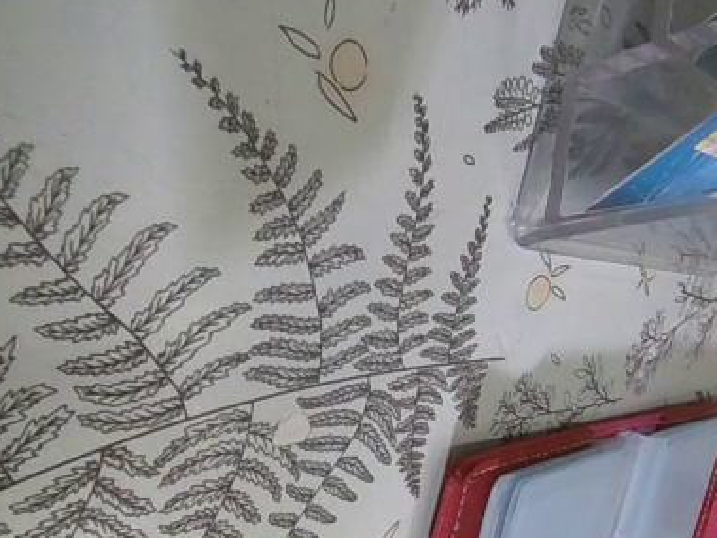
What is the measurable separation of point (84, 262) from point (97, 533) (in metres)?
0.04

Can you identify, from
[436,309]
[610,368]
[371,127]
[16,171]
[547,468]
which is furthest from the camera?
[610,368]

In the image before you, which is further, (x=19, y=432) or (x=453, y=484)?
(x=453, y=484)

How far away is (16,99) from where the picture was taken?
0.08m

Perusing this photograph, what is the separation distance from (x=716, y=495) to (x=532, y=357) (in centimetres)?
17.2

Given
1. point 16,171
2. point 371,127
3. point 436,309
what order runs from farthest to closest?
1. point 436,309
2. point 371,127
3. point 16,171

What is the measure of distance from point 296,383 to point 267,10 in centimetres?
5.6

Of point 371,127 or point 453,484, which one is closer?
point 371,127

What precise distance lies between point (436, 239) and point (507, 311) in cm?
3.1

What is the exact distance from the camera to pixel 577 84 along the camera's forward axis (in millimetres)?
152

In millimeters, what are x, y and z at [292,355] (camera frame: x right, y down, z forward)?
(-11, 14, 117)

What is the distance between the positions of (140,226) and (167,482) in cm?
3.8

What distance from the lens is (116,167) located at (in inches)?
3.56

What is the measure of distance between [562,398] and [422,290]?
0.07m

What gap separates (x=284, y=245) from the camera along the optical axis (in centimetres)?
11.1

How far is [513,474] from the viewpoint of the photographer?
15.8 centimetres

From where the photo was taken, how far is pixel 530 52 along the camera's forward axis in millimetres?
140

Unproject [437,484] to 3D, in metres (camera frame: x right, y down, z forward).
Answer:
(0.017, 0.045, 0.153)

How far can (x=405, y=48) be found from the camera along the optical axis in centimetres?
11.8

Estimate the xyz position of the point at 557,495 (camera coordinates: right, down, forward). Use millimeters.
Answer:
(47, 54, 172)

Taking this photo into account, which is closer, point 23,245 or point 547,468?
point 23,245

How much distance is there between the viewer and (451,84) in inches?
5.02

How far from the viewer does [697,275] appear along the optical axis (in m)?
0.22
